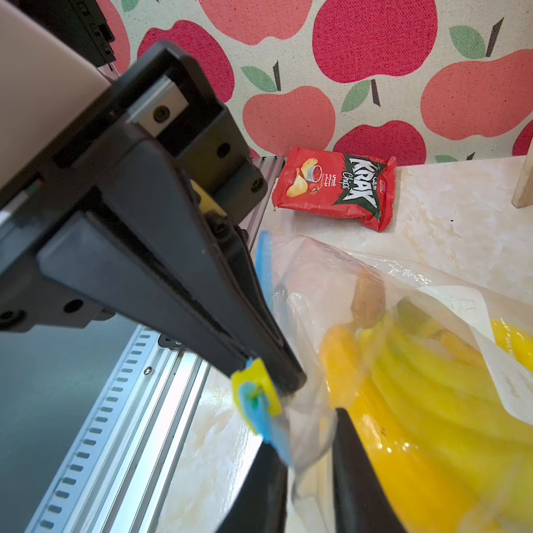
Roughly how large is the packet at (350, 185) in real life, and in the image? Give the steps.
Physical span ≈ 19.1 cm
Edge pixels: (283, 169), (394, 196)
Span in the image = sqrt((394 - 283)^2 + (196 - 169)^2) = 114 px
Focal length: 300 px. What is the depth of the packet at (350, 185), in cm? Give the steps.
Distance from the camera = focal length * physical span / span in the image = 300 * 19.1 / 114 = 50.3 cm
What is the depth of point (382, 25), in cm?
45.3
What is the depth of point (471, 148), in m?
0.568
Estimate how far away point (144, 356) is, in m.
0.392
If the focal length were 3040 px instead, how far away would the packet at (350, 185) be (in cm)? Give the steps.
Distance from the camera = focal length * physical span / span in the image = 3040 * 19.1 / 114 = 509.3 cm
